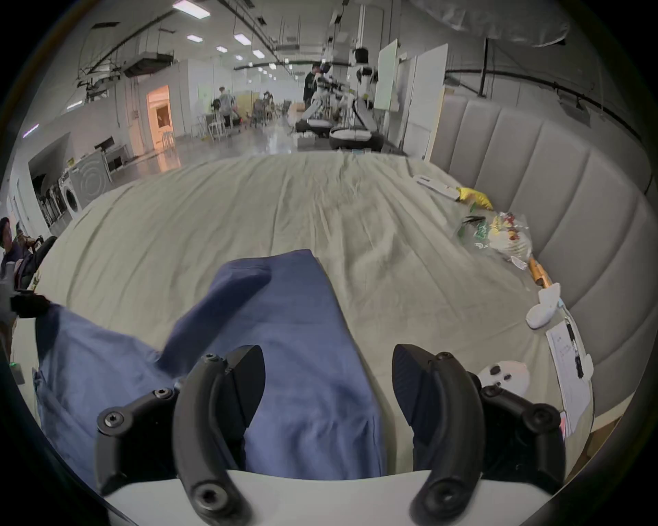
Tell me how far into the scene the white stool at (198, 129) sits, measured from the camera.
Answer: 414.4 cm.
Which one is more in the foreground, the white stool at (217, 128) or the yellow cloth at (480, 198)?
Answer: The yellow cloth.
